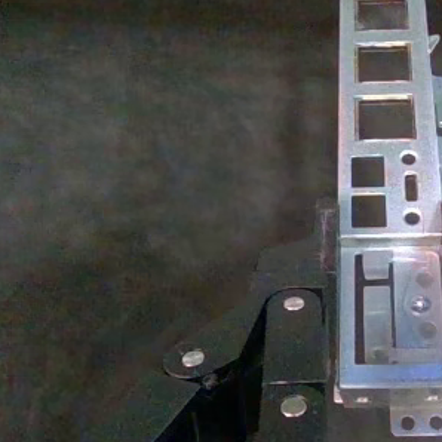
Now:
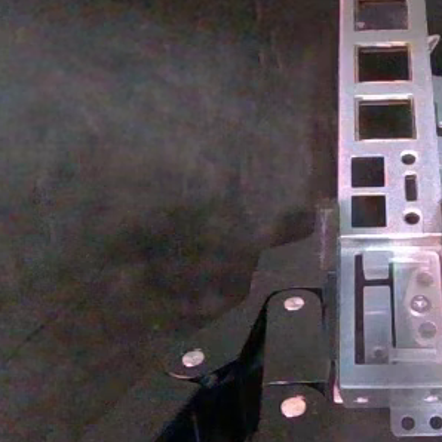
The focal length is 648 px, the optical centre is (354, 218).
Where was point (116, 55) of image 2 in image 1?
[30, 64]
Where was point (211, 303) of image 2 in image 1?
[158, 242]
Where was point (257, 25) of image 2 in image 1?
[144, 15]
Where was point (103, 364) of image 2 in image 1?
[81, 303]
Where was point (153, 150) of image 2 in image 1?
[80, 133]
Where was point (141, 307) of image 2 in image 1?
[101, 256]
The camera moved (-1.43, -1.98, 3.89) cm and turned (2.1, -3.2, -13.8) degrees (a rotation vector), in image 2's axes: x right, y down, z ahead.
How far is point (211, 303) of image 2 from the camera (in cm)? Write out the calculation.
In image 1: (158, 242)
Lens distortion: small
Without the rotation = (158, 242) rotated by (-2.1, 3.2, 13.8) degrees = (194, 223)
Shift in y = 223 − 303 = -80 px
Pixels from centre = 223 − 218 = 5 px
Depth = (focal length × move down − pixels from centre × move ahead) ÷ shift = (648 × (-1.98) − 5 × 3.89) ÷ (-80) = (-1283.04 − 19.45) ÷ (-80) = -1302.49 ÷ (-80) = 16.3 cm
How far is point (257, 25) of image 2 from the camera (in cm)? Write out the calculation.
In image 1: (144, 15)
Lens distortion: small
Without the rotation = (144, 15) rotated by (-2.1, 3.2, 13.8) degrees = (235, 5)
Shift in x = 235 − 257 = -22 px
Pixels from centre = 235 − 354 = -119 px
Depth = (focal length × move right − pixels from centre × move ahead) ÷ shift = (648 × (-1.43) − (-119) × 3.89) ÷ (-22) = (-926.64 − (-462.91)) ÷ (-22) = -463.73 ÷ (-22) = 21.1 cm
